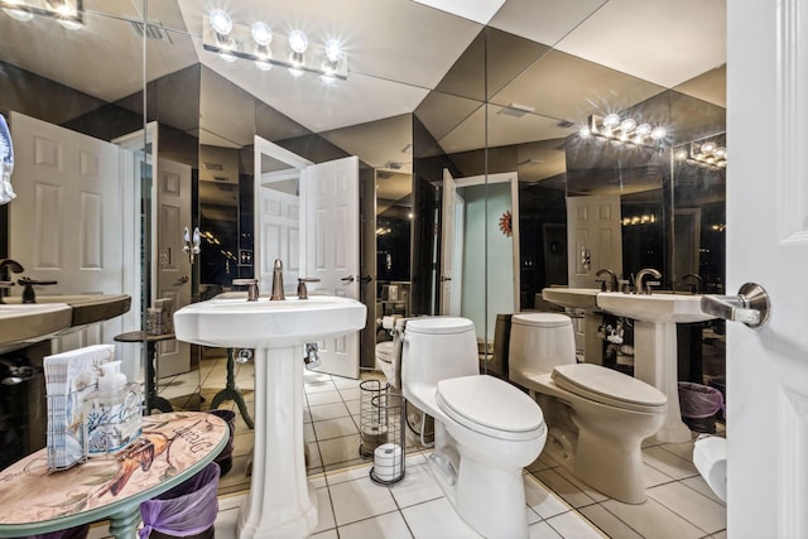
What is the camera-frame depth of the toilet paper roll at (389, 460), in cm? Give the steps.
Edge pixels: (387, 443), (387, 482)
Real span parallel to the image plane ≈ 19.8 cm
Span in pixels = 482 - 443 = 39 px
Focal length ≈ 330 px
Depth = focal length × real span / span in pixels = 330 × 19.8 / 39 = 167.5 cm
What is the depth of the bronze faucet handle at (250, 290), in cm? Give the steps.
Edge pixels: (232, 283), (258, 283)
Real span parallel to the image plane ≈ 12.3 cm
Span in pixels = 258 - 232 = 26 px
Depth = focal length × real span / span in pixels = 330 × 12.3 / 26 = 156.1 cm
